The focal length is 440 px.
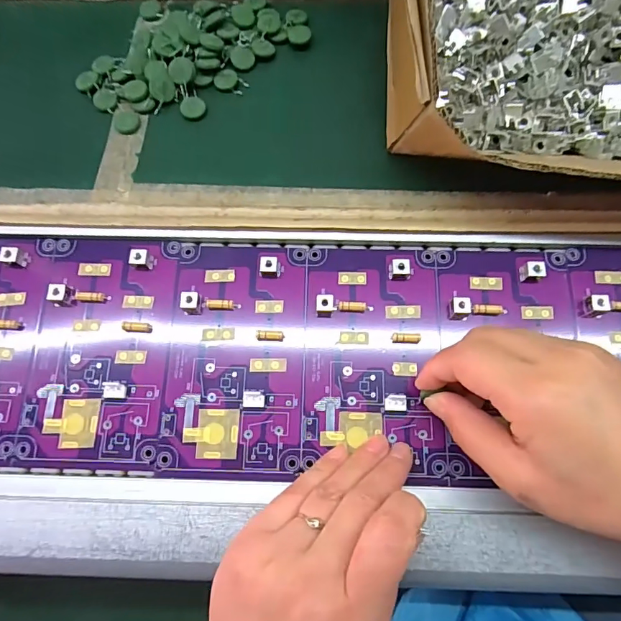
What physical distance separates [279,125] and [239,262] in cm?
10.2

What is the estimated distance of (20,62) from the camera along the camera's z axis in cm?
32.5

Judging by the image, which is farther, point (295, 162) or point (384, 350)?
point (295, 162)

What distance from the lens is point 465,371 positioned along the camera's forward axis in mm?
207

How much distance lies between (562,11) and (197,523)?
367 mm

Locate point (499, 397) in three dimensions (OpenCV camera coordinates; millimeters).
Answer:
(83, 38, 194)

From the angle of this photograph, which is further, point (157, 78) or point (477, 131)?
point (157, 78)

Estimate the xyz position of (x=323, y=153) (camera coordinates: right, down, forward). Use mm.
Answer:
(9, -107, 299)

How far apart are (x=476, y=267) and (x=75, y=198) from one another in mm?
262

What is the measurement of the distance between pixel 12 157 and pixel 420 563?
352 mm

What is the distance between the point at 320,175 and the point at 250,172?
47mm

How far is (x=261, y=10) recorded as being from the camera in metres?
0.332

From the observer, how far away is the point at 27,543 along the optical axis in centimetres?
23.4

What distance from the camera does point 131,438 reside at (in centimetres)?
25.6

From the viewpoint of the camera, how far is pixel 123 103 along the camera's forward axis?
0.308 metres

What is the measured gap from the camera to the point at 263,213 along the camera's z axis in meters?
0.283

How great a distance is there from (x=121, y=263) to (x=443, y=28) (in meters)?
0.246

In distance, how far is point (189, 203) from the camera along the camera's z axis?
0.932 feet

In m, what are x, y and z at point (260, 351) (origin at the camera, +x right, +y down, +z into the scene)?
(-0.030, 0.025, 0.269)

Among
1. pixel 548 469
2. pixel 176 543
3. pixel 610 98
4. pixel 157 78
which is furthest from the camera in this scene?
pixel 157 78

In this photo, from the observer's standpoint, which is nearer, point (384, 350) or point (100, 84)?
point (384, 350)

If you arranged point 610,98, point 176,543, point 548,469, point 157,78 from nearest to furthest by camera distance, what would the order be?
1. point 548,469
2. point 176,543
3. point 610,98
4. point 157,78

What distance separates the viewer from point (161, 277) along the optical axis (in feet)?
0.935
